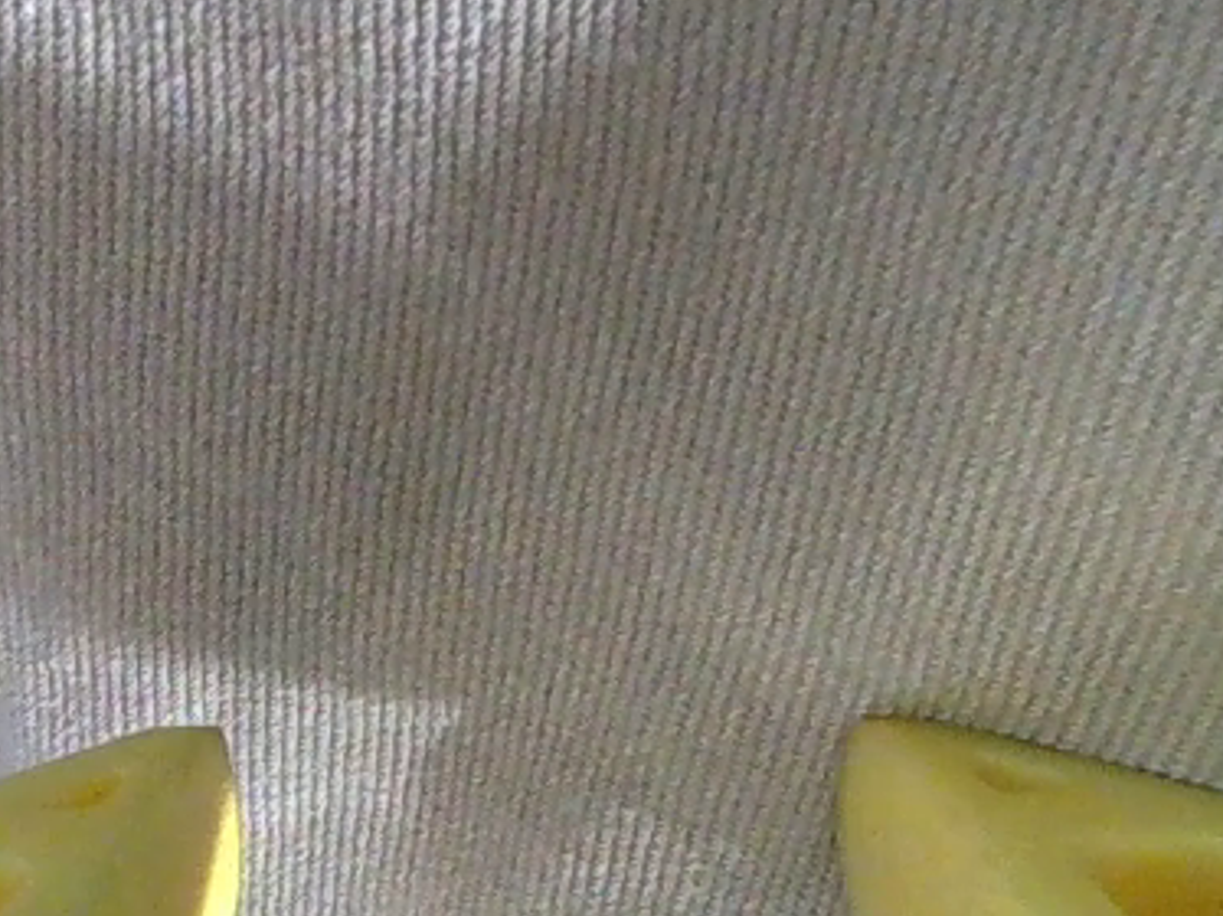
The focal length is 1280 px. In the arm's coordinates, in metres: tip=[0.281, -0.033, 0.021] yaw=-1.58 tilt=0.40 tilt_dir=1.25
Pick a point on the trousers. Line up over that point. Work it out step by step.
Trousers: pixel (632, 165)
Spot straight below the gripper: (579, 731)
Error right in the image ≈ 0.005 m
Error up in the image ≈ 0.045 m
Image right, in the arm's axes = (cos(yaw), sin(yaw)) = (cos(-1.58), sin(-1.58)) = (-0.009, -1.000)
Image up, in the arm's axes = (-sin(yaw), cos(yaw)) = (1.000, -0.009)
Move = error right × image right + error up × image up = 0.005 × (-0.009, -1.000) + 0.045 × (1.000, -0.009) = (0.045, -0.005) m
Goal = tip + move = (0.281, -0.033) + (0.045, -0.005) = (0.326, -0.038) m
Distance to move = √(0.045² + (-0.005)²) = 0.045 m
Already lined up (within 0.02 m)? 0.045 ≥ 0.02, so no
